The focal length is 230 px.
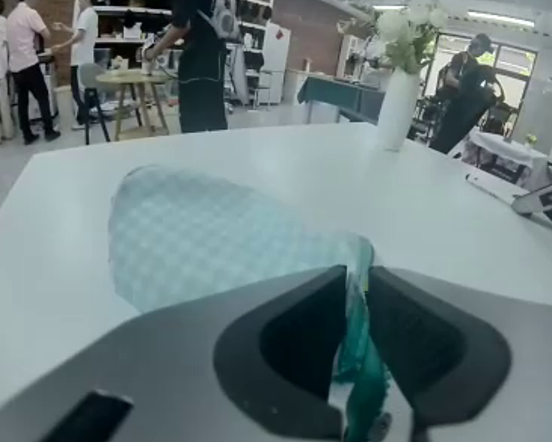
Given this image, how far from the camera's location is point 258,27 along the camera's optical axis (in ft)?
10.346

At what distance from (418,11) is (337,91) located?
1.907 metres

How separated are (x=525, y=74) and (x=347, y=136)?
18.972ft

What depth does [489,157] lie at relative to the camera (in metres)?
1.636

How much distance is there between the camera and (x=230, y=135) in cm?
44.7

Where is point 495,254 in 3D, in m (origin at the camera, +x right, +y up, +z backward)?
(0.247, -0.058, -0.193)

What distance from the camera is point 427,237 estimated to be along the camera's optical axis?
22.6 centimetres

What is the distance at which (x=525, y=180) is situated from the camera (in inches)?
43.02

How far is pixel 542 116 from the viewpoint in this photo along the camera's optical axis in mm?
2164

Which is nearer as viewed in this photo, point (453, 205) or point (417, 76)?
point (453, 205)

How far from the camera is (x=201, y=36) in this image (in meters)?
1.157

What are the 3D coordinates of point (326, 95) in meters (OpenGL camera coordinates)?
(0.454, 1.249, -2.025)

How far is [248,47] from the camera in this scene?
335.4 cm

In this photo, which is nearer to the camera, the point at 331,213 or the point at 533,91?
the point at 331,213

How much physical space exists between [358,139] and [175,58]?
374.1 cm

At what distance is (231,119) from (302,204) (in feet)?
11.081

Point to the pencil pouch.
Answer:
[199,233]

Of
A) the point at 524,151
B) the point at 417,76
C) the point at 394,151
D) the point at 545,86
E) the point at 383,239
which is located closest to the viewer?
the point at 383,239
